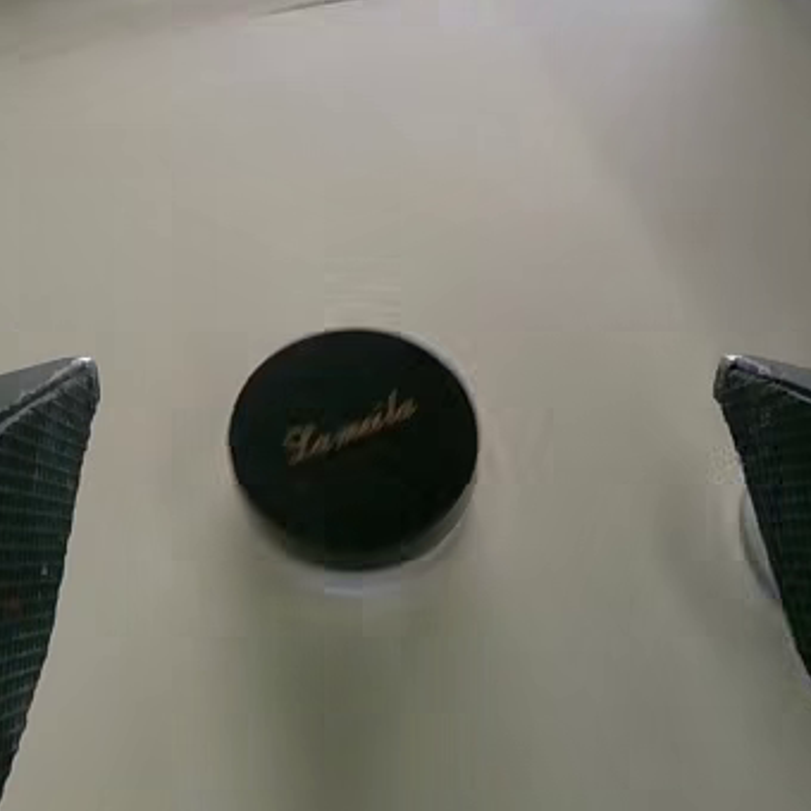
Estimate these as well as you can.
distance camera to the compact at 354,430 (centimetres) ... 19.1
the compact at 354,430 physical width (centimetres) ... 4.9
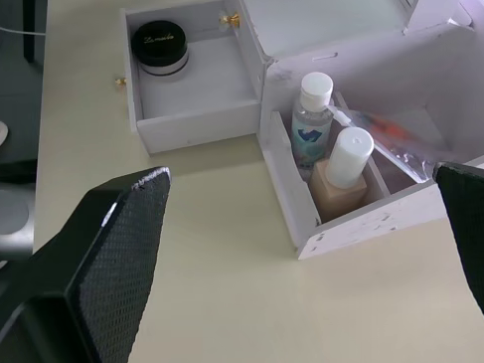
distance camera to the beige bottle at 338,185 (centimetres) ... 27.8
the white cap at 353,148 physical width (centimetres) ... 2.3
